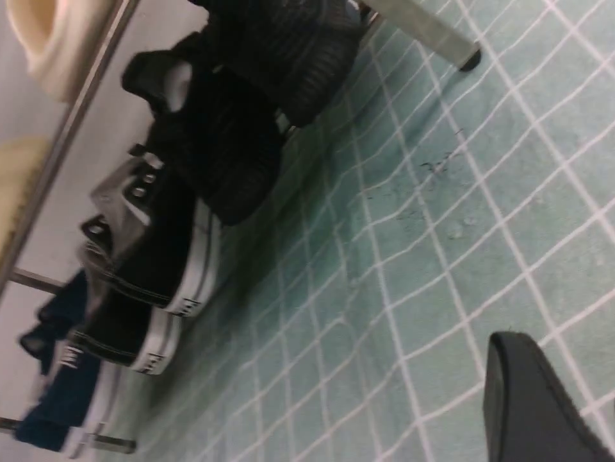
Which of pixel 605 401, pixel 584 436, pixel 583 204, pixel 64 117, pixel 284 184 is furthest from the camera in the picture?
pixel 284 184

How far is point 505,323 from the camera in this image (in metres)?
0.299

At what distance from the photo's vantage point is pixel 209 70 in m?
0.494

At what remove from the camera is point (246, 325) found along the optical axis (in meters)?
0.584

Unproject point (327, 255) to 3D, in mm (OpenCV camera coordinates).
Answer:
(17, 20, 492)

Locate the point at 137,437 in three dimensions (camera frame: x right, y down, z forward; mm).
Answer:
(-215, 261, 750)

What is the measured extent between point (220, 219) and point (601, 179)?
12.90 inches

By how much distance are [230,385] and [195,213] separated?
17.1 centimetres

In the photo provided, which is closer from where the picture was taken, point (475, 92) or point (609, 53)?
point (609, 53)

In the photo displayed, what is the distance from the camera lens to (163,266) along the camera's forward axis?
0.497 metres

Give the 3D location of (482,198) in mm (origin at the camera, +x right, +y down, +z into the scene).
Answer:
(106, -20, 349)

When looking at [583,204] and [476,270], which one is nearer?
[583,204]

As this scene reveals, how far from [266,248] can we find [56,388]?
9.70 inches

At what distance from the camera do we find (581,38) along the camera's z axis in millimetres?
328

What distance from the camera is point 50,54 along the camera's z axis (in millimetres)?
435

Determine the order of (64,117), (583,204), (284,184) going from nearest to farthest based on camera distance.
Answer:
1. (583,204)
2. (64,117)
3. (284,184)

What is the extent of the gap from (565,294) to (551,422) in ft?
0.692

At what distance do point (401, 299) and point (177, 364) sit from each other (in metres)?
0.418

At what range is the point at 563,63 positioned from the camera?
33.3cm

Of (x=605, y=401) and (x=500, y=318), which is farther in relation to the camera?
(x=500, y=318)

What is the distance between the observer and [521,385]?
8.9 centimetres

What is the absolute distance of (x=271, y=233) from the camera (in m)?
0.612

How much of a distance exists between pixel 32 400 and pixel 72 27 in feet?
1.370
